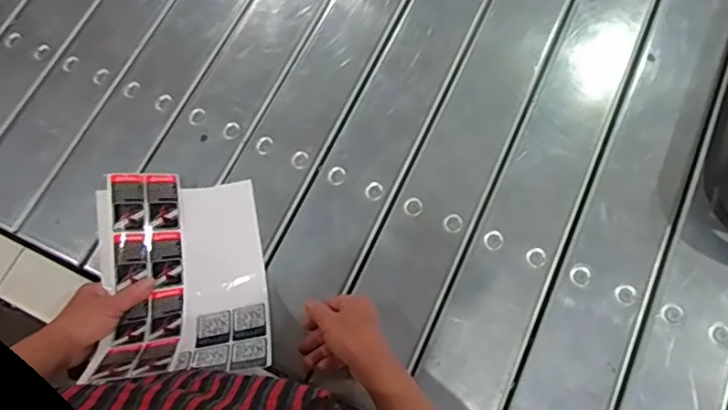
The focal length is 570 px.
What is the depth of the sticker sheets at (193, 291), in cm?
62.7
